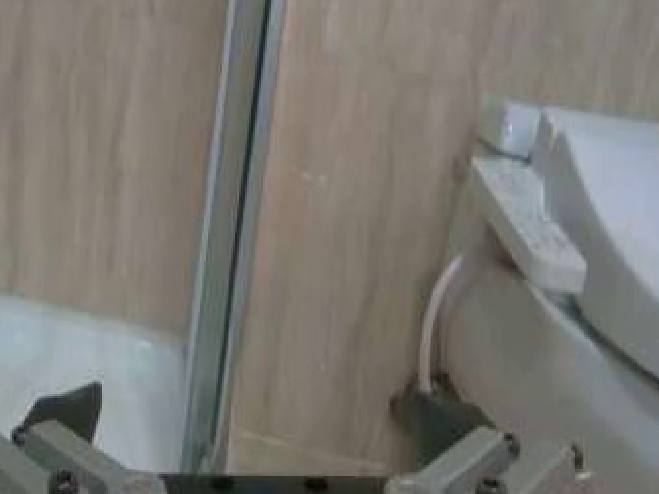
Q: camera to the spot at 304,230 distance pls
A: 4.0 ft.
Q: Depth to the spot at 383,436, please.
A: 4.4 ft.
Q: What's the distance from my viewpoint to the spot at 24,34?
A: 3.6 ft.
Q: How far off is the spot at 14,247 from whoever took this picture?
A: 3.8 ft.
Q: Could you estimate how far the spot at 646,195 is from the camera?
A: 2.9 ft.
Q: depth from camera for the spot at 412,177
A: 4.1 ft.
